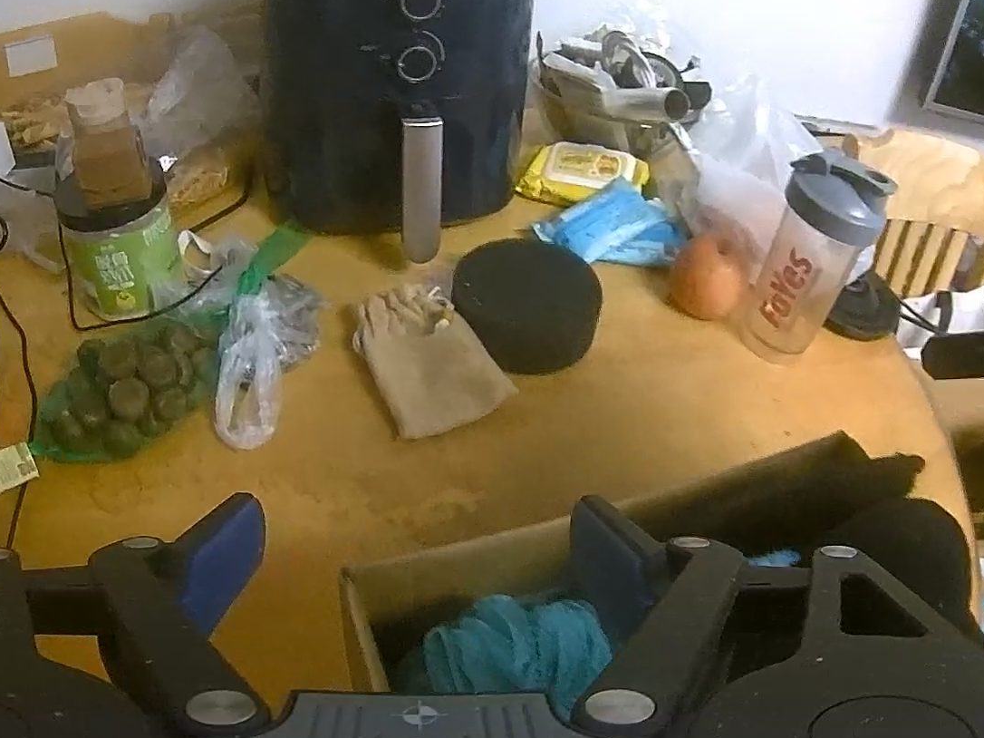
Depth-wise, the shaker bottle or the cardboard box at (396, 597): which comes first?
The cardboard box.
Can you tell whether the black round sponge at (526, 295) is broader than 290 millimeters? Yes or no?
No.
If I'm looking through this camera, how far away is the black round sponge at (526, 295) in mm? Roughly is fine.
Roughly 521 millimeters.
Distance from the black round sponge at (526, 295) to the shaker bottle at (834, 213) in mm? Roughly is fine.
Roughly 251 millimeters.
